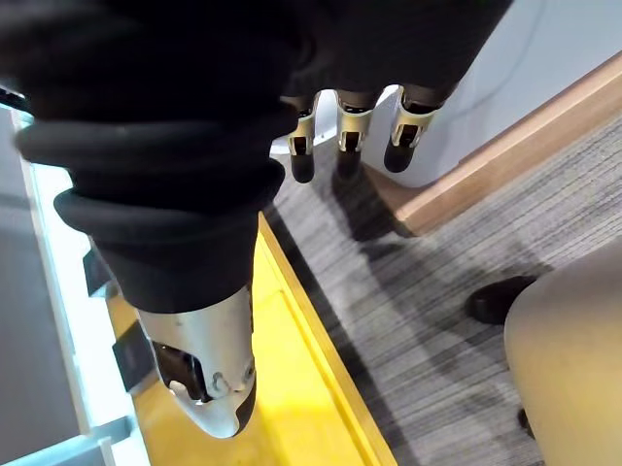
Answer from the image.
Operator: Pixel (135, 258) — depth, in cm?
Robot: 6 cm
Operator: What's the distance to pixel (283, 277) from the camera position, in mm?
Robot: 498 mm
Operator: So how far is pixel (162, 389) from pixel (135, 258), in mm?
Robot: 625 mm
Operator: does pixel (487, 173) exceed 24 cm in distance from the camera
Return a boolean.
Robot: true
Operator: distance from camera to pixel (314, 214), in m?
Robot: 0.72 m
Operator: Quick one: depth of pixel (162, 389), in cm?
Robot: 57 cm
